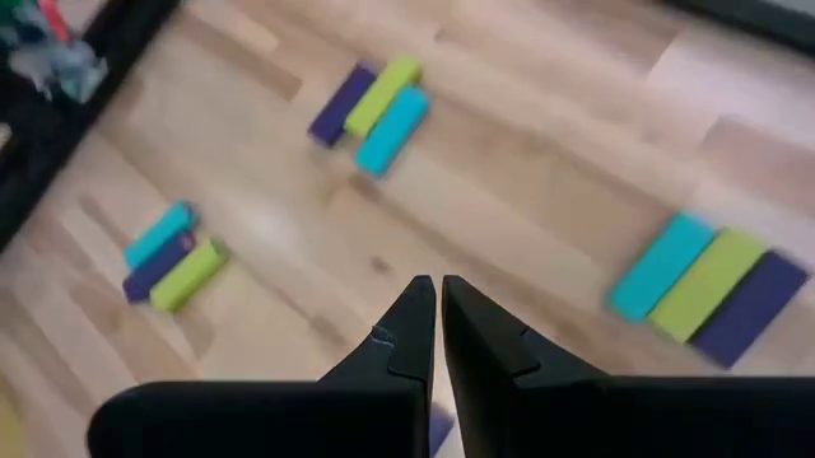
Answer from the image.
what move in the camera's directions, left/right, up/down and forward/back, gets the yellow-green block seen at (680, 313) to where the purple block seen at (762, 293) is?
Right by 42 mm; up by 14 mm; back by 9 mm.

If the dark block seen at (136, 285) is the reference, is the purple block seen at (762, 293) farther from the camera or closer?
Closer.

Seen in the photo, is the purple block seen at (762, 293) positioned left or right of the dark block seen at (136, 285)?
Right.

